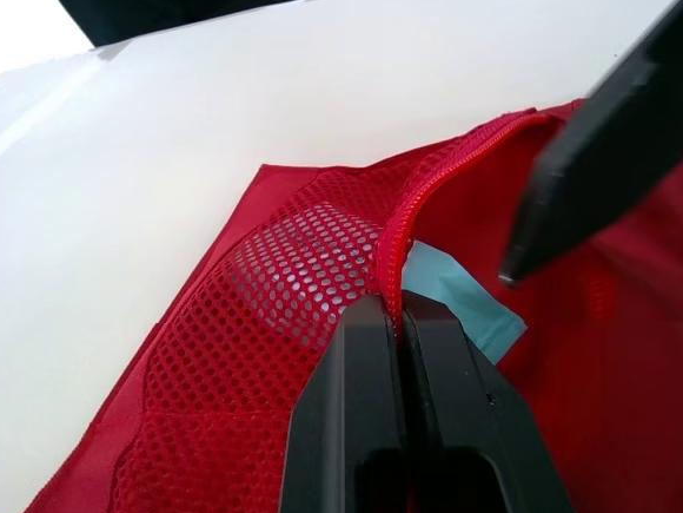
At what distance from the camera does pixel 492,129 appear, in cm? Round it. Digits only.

12

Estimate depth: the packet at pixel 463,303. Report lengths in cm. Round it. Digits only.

12

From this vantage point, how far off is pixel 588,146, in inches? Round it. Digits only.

4

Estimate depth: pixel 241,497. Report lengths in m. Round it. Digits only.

0.10

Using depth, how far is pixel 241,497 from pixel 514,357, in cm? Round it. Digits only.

8

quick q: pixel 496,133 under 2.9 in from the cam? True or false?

false

